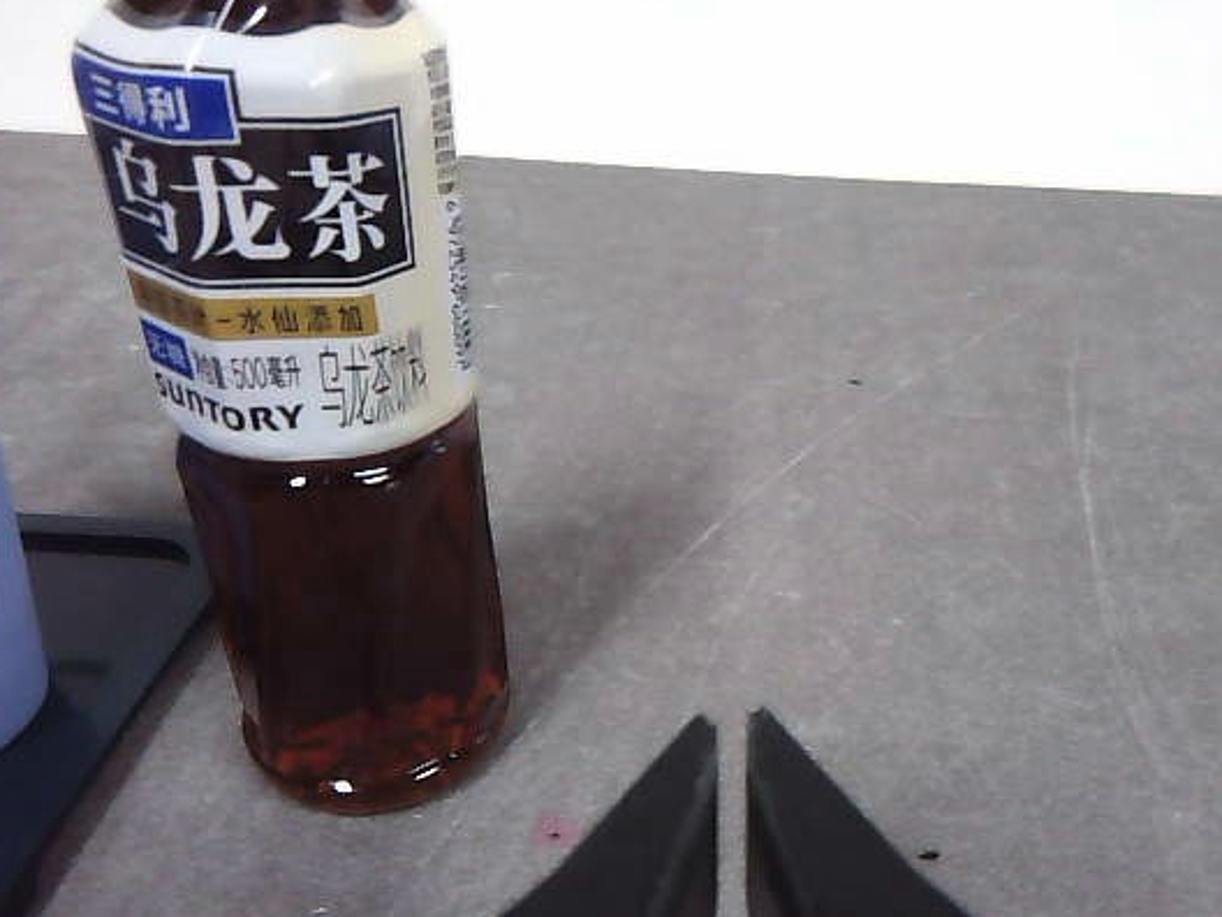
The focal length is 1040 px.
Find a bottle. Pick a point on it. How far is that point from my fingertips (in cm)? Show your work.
Where the fingertips would meet: pixel (735, 749), depth ≈ 12.3 cm
Bottle: pixel (262, 86), depth ≈ 16.2 cm
Forward = object depth - fingertip depth = 16.2 - 12.3 = 3.9 cm
Right of the fingertips ≈ -7.3 cm
Down from the fingertips ≈ -9.3 cm
Straight-line distance = √(forward² + right² + down²) = √(3.9² + (-7.3)² + (-9.3)²) = 12.4 cm
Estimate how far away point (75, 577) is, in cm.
31.1
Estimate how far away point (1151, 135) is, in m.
0.660
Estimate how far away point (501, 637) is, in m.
0.266
